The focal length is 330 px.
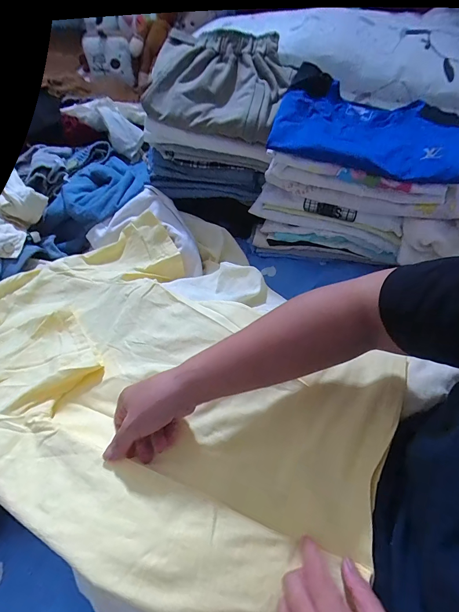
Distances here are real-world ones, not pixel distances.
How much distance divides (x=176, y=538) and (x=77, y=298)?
38.8 centimetres

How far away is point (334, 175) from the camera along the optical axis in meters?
0.51

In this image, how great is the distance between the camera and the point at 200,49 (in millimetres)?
588

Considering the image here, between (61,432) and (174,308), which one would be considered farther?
(174,308)

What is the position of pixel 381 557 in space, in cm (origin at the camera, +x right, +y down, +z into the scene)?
(13.5, 22.4, 28.9)

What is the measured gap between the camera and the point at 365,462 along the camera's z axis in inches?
13.20

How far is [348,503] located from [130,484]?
8.73 inches

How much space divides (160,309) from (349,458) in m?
0.32

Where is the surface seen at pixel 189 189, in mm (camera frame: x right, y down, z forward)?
(-85, -246, 686)

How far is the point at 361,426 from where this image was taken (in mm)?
351

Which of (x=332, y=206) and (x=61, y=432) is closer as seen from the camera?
(x=61, y=432)

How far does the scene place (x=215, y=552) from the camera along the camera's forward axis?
0.30m

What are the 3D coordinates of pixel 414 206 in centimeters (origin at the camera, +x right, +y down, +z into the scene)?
(28.9, -15.6, 51.0)

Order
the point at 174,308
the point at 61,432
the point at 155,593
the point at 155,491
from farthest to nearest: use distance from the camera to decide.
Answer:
the point at 174,308 > the point at 61,432 > the point at 155,491 > the point at 155,593

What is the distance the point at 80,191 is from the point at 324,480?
0.65m

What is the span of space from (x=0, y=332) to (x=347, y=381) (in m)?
0.50

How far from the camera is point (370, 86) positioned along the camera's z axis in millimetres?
724

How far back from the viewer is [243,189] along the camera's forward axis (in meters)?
0.66

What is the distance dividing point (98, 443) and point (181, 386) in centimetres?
14.1

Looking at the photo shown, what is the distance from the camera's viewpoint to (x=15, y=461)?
0.37m

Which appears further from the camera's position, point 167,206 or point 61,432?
point 167,206

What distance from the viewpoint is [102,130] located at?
0.77 meters

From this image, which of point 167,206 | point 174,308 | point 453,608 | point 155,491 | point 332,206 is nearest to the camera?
point 453,608
